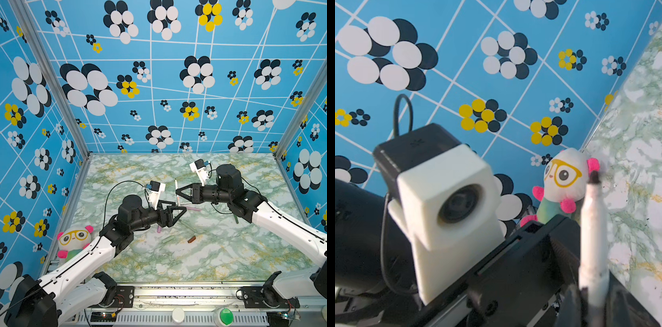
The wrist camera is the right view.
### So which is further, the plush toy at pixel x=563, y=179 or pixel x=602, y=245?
plush toy at pixel x=563, y=179

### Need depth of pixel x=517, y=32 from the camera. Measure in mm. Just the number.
560

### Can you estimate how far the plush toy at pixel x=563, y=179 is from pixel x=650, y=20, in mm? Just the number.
445

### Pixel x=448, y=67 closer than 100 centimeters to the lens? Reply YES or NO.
YES

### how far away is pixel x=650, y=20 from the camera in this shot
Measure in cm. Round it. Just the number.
58

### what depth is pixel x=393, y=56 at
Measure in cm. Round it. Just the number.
56

